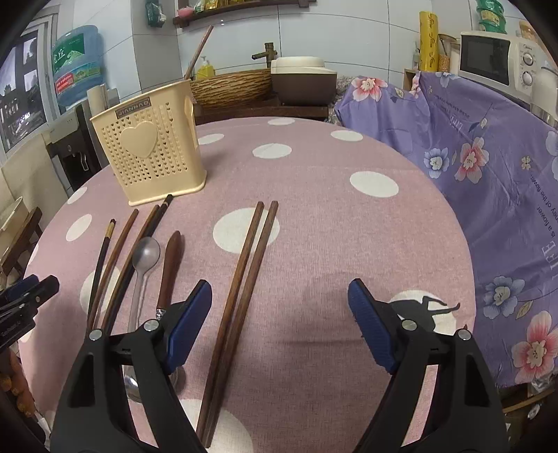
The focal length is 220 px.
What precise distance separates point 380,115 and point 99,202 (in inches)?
32.68

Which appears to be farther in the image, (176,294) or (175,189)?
(175,189)

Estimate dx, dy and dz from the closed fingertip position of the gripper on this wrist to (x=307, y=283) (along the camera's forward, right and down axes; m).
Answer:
(0.045, 0.022, 0.012)

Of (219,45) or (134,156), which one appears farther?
(219,45)

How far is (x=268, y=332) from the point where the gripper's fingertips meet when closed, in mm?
46

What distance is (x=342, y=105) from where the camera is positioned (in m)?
0.65

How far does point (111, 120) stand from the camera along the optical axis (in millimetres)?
187

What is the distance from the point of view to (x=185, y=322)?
0.248 ft

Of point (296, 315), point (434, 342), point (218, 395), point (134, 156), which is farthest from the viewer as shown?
point (134, 156)

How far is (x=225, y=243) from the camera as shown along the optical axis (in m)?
0.21

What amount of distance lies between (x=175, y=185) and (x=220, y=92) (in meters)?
0.61

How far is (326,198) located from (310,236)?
2.74 inches

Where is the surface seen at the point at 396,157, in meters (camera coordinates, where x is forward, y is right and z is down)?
(0.344, 0.219, -0.125)

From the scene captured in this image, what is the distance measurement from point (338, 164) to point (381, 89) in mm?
520

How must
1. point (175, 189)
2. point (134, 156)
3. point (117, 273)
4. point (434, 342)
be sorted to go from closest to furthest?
point (434, 342) → point (117, 273) → point (134, 156) → point (175, 189)

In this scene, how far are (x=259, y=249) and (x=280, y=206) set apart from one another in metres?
0.07

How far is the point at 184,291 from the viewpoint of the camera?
0.17 m

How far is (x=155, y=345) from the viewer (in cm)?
6.0

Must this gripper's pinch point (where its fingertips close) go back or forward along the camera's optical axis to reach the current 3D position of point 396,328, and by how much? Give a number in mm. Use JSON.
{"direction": "back", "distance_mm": 60}

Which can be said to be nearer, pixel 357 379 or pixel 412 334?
pixel 412 334

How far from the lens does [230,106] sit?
749 mm

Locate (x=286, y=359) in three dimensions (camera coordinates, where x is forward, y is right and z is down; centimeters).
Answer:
(12.7, 0.5, 9.3)

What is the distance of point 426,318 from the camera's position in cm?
13.3

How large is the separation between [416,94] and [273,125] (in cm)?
75.4

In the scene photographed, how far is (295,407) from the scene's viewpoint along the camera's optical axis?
0.10 m

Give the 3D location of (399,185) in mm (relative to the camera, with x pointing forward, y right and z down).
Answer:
(275, 175, -57)

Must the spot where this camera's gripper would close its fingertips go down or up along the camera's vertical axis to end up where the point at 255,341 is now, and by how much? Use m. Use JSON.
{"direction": "down", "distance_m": 0.049}
